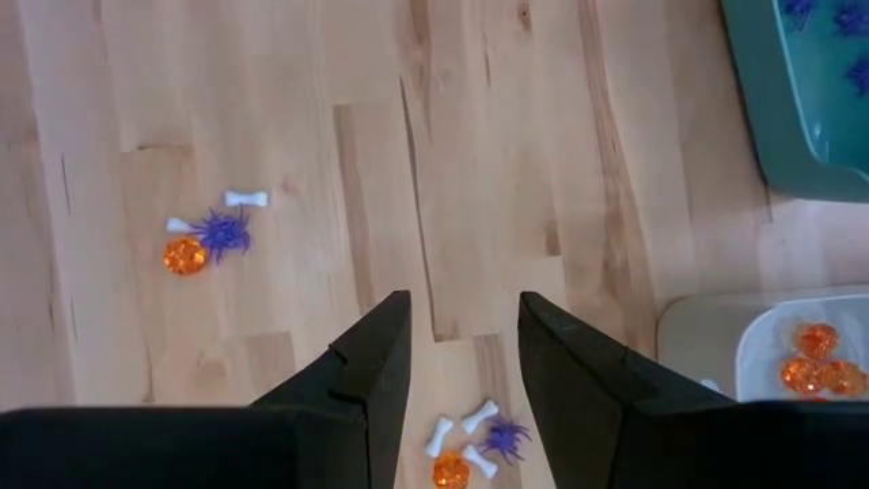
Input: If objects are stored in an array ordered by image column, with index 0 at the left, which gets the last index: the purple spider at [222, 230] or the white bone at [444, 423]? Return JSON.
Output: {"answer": "the white bone"}
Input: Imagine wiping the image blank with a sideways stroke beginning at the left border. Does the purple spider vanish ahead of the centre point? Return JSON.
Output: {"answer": "yes"}
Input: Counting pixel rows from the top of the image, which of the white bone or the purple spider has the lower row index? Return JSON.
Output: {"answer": "the purple spider"}
